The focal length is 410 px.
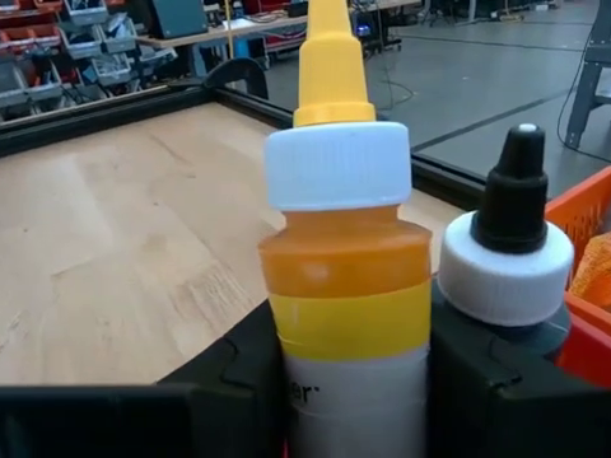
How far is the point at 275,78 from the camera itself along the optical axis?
163.23 inches

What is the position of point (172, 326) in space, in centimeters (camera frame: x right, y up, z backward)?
(-7.0, -5.1, -21.5)

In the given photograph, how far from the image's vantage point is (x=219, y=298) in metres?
0.230

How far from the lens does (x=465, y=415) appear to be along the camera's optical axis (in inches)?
2.60

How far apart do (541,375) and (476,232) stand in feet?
0.127

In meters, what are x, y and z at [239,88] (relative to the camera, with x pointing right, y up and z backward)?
(-0.099, 0.211, -0.617)

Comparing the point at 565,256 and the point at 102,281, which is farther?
the point at 102,281

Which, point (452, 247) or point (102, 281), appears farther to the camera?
point (102, 281)

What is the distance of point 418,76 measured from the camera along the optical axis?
12.634ft

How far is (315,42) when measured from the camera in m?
0.074

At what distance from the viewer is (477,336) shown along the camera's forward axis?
74 mm

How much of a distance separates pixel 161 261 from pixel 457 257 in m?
0.217

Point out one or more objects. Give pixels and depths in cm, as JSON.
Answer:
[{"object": "black-nozzled bottle", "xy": [509, 260], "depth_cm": 8.6}, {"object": "small bottle", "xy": [346, 272], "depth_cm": 6.6}]

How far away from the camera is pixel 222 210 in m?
0.316

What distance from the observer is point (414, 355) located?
7.1cm

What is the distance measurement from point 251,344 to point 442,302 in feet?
0.169

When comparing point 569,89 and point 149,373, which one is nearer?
point 149,373

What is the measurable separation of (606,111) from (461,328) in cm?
334.0
